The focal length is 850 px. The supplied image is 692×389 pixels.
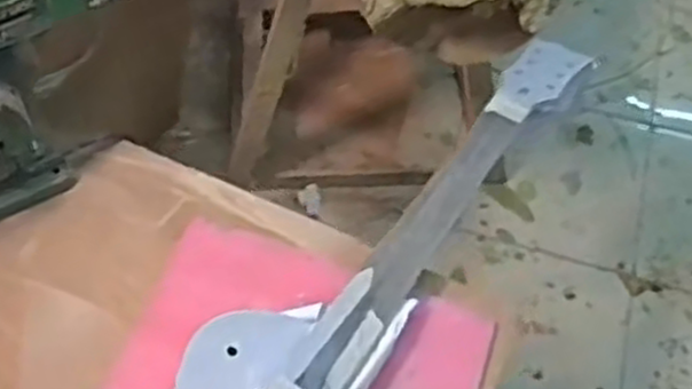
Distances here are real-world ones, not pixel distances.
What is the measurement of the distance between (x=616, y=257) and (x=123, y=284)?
1.132 metres

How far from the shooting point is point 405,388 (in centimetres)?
82.2

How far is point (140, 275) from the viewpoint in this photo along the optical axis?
2.888 ft

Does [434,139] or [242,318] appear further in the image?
[434,139]

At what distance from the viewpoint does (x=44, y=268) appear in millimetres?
890

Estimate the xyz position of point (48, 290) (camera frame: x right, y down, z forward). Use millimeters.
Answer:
(-310, 100, 875)

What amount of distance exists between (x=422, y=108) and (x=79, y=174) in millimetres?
1028

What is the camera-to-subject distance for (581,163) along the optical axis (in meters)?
1.838

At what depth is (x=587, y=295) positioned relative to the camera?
167.0 centimetres

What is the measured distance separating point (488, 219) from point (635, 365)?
390mm

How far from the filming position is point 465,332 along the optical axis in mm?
848

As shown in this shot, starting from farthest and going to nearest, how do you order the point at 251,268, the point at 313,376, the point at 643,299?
the point at 643,299 → the point at 251,268 → the point at 313,376

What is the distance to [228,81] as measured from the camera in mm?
2004

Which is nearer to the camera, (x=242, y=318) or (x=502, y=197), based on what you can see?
(x=242, y=318)

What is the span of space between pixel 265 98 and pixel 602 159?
0.760m

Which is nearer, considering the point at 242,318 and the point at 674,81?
the point at 242,318

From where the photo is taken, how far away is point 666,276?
169.3 cm

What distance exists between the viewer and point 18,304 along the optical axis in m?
0.864

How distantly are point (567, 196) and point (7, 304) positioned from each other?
4.059 ft

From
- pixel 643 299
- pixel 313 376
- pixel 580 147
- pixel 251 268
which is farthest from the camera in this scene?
pixel 580 147

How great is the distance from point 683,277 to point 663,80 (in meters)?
0.508

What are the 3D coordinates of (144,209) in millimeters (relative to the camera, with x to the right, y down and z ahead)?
(-222, 17, 927)

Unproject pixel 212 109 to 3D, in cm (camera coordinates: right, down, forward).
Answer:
(-31.1, -19.9, 195.7)
